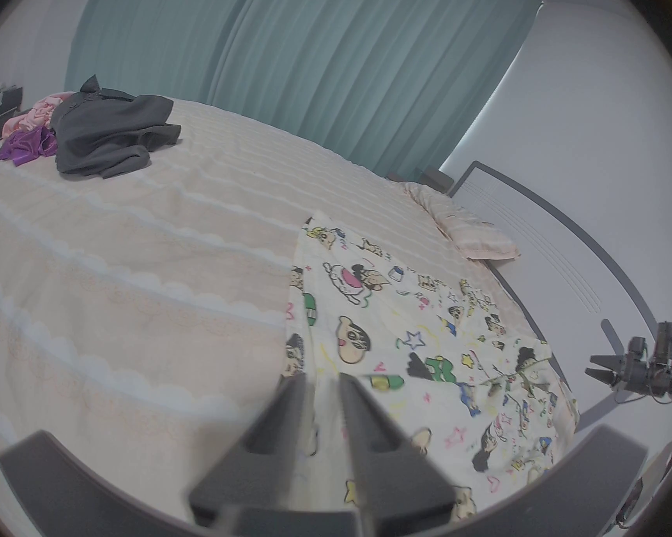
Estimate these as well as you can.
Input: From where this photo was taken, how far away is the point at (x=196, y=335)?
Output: Roughly 4.7 inches.
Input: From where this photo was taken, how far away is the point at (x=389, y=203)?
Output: Roughly 27.7 inches.
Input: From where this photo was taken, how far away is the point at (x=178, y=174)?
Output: Roughly 9.3 inches.
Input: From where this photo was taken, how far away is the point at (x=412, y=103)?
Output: Roughly 44.0 inches.
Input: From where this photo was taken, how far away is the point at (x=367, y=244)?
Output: Roughly 13.1 inches.
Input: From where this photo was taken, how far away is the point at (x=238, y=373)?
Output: Roughly 4.6 inches.
